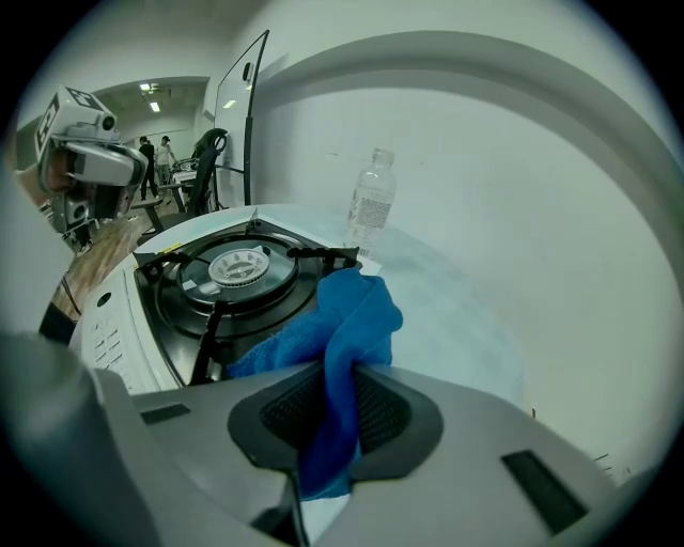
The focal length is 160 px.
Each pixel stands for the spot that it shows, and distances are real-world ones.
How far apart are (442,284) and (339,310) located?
37.3 cm

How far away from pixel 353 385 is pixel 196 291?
15.5 centimetres

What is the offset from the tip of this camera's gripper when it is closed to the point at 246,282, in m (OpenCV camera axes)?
(-0.087, -0.048, 0.037)

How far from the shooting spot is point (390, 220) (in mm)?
657

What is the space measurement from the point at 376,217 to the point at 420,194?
39.5cm

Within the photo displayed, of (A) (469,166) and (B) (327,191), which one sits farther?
(B) (327,191)

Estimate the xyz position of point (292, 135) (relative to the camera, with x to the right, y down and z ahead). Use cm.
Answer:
(-33.2, -93.6, 82.8)

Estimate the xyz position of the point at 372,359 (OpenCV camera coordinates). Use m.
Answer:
(0.020, 0.056, 0.102)

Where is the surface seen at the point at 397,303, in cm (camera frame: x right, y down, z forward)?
(10.1, 4.9, 29.2)

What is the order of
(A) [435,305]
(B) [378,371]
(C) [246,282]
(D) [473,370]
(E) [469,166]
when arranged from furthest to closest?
(E) [469,166] → (A) [435,305] → (D) [473,370] → (C) [246,282] → (B) [378,371]

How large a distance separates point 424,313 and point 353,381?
24.3 cm

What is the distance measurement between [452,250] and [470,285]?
170 millimetres

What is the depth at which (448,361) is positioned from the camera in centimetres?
20.9

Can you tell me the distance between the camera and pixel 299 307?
0.14m

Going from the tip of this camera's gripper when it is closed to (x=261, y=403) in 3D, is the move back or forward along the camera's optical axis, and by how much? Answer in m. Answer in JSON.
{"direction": "back", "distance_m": 0.056}

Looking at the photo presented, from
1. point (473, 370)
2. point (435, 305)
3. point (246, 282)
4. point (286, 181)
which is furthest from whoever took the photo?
point (286, 181)

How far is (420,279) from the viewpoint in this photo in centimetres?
37.8

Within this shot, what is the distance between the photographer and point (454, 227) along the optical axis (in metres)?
0.49

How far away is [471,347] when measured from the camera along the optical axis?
236mm

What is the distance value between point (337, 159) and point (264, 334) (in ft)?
2.88

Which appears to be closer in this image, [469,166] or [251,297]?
[251,297]

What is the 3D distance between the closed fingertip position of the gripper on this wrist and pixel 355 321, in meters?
0.03

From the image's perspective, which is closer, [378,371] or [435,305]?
[378,371]

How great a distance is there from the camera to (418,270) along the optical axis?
0.41 m

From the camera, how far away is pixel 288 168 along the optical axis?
38.24 inches

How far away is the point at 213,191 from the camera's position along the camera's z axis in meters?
1.49

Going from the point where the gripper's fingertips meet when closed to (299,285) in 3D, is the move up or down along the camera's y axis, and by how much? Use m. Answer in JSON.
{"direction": "up", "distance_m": 0.045}
